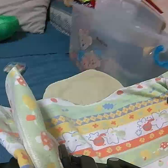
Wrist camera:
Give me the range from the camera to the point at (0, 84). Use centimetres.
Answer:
46.1 cm
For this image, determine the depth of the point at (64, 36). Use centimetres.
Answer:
91.8 cm
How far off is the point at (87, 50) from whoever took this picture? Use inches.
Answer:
22.6 in
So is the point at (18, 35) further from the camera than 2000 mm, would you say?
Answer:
no
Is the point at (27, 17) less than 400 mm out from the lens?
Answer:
no
